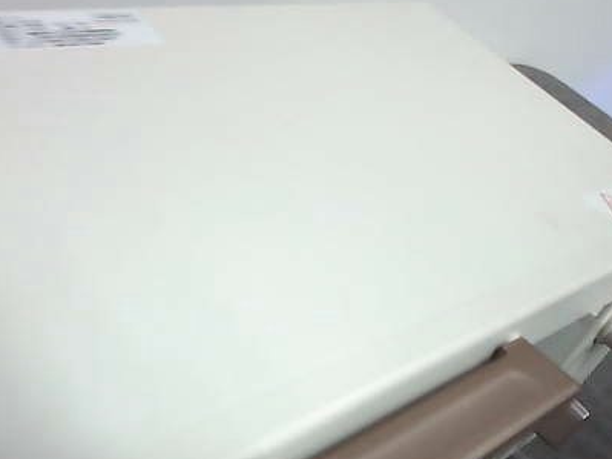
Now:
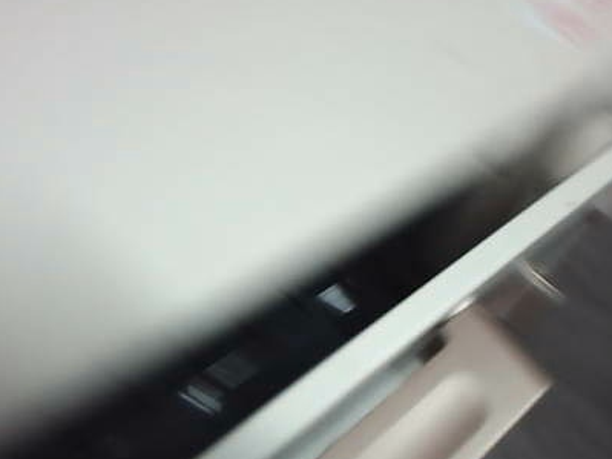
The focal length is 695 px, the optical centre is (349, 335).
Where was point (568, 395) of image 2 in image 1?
out of view
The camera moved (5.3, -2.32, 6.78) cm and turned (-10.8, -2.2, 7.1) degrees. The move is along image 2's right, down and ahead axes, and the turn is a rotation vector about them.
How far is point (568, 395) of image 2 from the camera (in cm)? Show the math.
In image 1: out of view, so can't triangulate
Depth ≈ 37.5 cm
